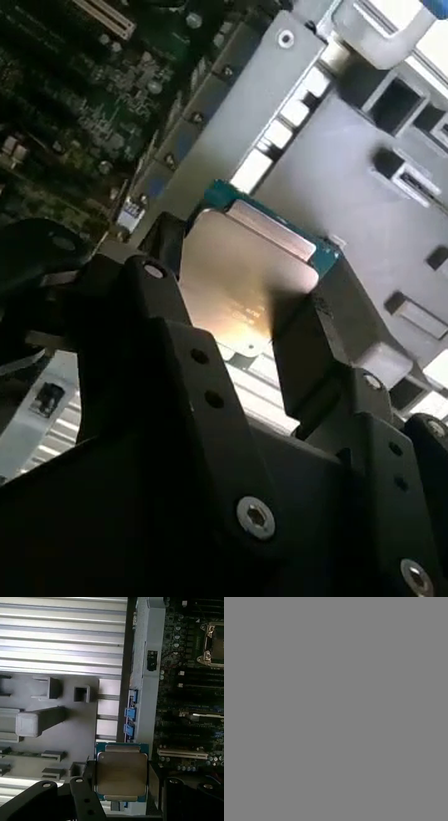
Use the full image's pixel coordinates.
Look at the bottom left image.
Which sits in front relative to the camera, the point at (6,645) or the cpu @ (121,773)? the cpu @ (121,773)
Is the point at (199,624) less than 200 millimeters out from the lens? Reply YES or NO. NO
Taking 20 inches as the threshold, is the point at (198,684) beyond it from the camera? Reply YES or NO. NO
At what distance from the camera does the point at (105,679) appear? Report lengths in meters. about 0.354 meters
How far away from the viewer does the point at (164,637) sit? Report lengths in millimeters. about 326 millimeters
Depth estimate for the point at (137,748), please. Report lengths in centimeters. about 16.0 centimeters
